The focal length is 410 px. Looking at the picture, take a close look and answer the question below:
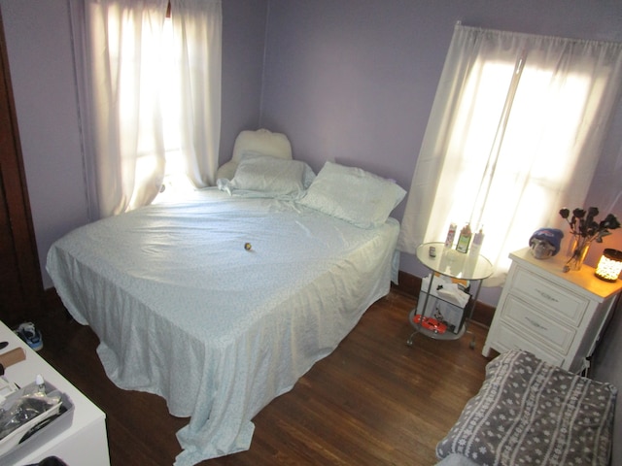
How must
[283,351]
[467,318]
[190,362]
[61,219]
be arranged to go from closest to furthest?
[190,362] → [283,351] → [61,219] → [467,318]

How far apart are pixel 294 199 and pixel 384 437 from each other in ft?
5.60

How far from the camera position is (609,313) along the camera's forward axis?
2.46 meters

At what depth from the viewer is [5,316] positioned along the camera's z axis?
236 centimetres

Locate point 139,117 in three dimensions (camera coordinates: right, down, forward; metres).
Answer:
(-1.07, -0.72, 2.58)

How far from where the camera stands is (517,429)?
1.54m

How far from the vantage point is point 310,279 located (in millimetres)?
2145

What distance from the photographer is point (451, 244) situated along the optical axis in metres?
2.81

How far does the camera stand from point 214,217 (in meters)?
2.66

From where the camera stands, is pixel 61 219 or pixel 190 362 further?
pixel 61 219

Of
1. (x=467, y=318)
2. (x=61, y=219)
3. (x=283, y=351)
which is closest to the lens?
(x=283, y=351)

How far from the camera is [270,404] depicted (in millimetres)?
2109

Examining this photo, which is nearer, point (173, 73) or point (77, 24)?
point (77, 24)

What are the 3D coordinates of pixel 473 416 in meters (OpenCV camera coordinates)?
(0.63, 0.70, 1.58)

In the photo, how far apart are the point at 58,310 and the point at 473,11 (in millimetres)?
3176

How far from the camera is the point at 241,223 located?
2.63 metres

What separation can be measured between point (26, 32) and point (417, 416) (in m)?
2.78

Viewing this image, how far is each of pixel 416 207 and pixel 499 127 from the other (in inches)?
29.8

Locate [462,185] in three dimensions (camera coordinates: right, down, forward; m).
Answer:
(1.03, -0.32, 2.81)

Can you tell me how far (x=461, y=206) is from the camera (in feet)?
9.37

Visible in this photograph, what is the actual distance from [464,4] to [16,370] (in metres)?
2.96

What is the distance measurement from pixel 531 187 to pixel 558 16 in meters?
0.97

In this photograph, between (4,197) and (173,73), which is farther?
(173,73)
